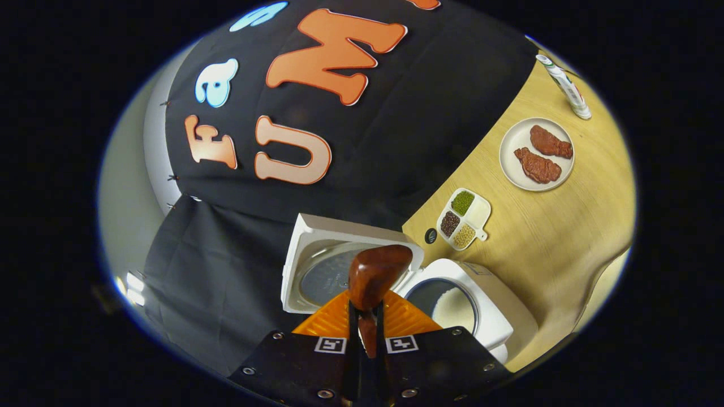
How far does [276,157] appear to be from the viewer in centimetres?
51.5

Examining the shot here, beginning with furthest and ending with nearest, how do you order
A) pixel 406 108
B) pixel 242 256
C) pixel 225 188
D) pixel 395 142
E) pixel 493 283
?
pixel 242 256 → pixel 225 188 → pixel 395 142 → pixel 406 108 → pixel 493 283

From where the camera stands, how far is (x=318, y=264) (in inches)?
8.93

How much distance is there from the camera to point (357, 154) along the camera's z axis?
1.723 feet

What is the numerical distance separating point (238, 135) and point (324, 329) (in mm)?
620

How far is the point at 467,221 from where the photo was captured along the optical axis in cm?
42.4

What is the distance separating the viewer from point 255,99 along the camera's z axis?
1.200 feet

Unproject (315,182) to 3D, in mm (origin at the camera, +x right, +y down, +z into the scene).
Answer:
(-161, -93, 588)

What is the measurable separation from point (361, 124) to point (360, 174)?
0.18 metres

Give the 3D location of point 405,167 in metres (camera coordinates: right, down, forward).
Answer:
(0.133, -0.143, 0.561)

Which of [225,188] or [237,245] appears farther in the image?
[237,245]

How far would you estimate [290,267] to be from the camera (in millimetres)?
213

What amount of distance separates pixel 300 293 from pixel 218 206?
0.73 metres

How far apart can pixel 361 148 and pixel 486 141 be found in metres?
0.39

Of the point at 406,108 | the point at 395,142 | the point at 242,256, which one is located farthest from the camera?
the point at 242,256

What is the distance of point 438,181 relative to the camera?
603mm

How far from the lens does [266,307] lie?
25.61 inches

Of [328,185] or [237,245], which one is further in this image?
[237,245]

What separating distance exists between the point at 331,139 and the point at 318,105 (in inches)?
4.80

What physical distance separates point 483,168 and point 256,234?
0.95 meters

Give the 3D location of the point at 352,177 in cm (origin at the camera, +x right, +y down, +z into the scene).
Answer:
(-3.7, -10.7, 58.1)

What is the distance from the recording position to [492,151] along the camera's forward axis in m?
0.39

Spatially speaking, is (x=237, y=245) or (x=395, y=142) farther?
(x=237, y=245)
